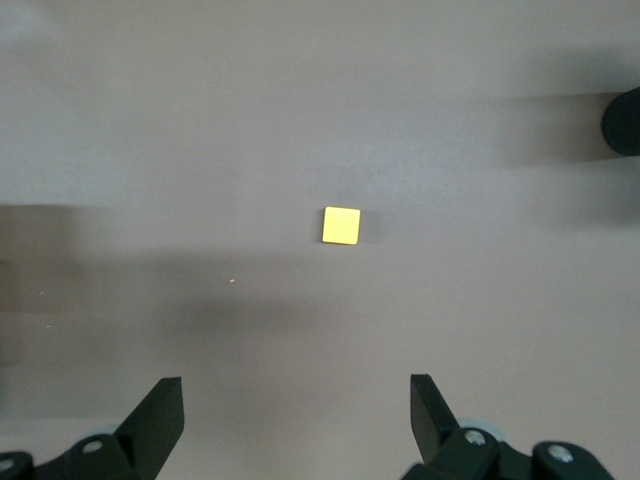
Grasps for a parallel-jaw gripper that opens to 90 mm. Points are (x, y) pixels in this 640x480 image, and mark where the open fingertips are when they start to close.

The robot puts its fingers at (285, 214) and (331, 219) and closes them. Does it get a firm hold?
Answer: No

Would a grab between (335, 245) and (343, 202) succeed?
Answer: Yes

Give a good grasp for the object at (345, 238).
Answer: [[318, 222], [364, 227]]

